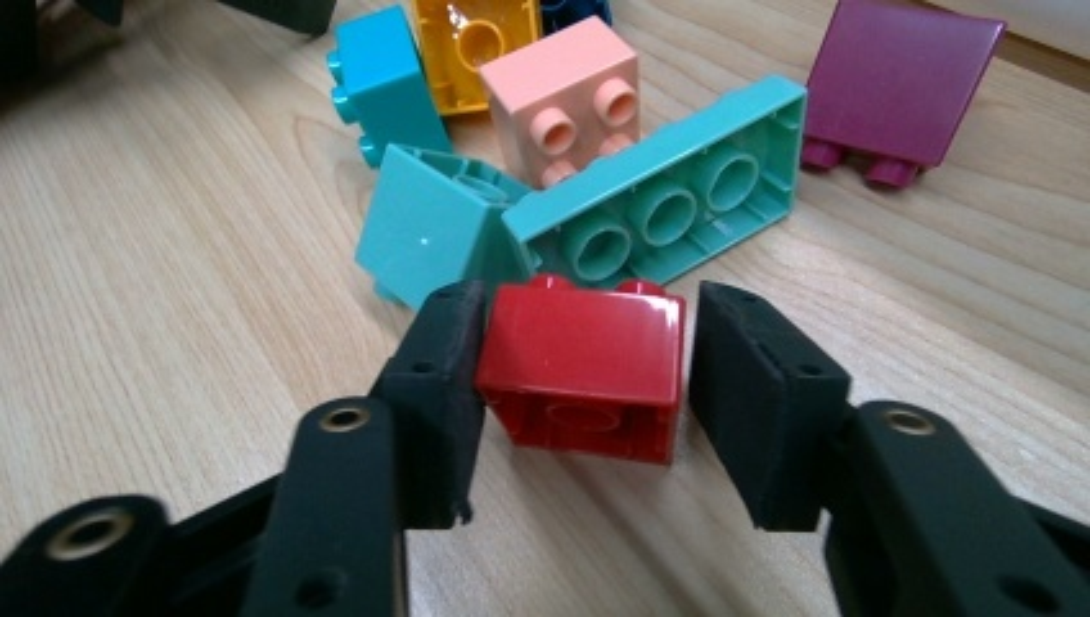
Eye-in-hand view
1. If the pink brick at pixel <566, 96> had to go to where the red brick at pixel <584, 368> is, what would the move be in the camera's left/right, up/down and forward/back directions? I need it in centimeters. Use signs: + is right and down and forward.
0.1, 5.5, -4.2
2. To get to the long teal brick at pixel <669, 194>, does the maroon brick at pixel <908, 78> need to travel up or down in the frame?
down
3. Is the gripper opening of 4 cm wide enough to fit around the red brick at pixel <584, 368>? Yes or no?
yes
4. Looking at this image, is the maroon brick at pixel <908, 78> placed to the right or the left of the pink brick at pixel <566, 96>?
right
